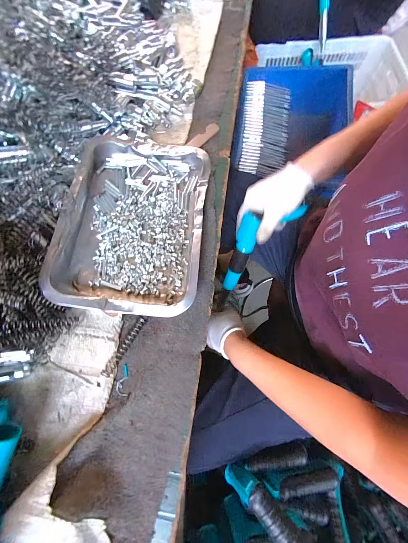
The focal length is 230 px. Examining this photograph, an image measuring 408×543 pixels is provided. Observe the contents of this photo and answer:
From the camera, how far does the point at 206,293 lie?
302mm

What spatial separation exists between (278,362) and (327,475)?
0.230 meters

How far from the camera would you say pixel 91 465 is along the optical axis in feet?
0.797

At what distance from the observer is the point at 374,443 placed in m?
0.234

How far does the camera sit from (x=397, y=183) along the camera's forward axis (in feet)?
0.668

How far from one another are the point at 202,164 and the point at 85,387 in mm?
333

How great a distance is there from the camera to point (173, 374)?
272mm

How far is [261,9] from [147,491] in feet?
4.199

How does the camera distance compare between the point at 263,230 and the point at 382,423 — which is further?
the point at 263,230

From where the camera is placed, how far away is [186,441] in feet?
0.835

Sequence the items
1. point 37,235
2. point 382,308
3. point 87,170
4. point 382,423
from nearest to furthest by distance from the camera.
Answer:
point 382,308 → point 382,423 → point 37,235 → point 87,170

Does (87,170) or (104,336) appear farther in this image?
(87,170)

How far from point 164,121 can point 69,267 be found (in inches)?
11.04

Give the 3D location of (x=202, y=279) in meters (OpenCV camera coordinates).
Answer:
(-0.002, 0.010, 0.307)

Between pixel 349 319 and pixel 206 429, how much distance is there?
275 mm

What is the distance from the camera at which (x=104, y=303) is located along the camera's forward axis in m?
0.267

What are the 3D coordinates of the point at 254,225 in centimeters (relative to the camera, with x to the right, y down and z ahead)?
(8.4, -7.8, 38.4)

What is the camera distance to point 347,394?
0.953 feet

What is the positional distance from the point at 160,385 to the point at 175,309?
0.092m

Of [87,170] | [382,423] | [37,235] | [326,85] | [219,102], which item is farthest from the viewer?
[326,85]

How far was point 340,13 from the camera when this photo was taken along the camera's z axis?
754 mm

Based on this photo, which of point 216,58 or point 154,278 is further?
point 216,58

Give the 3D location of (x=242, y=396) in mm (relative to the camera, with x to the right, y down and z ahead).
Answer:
(64, 207, 379)
